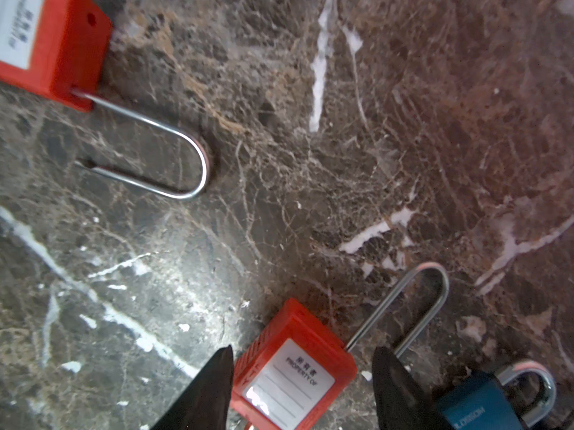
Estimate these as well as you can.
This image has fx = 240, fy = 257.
The depth of the red padlock at column 287, row 375 is ten centimetres.
Pixel column 538, row 124 sits eleven centimetres from the camera.
From where the picture was taken, the shackle at column 440, row 297 is about twelve centimetres away.
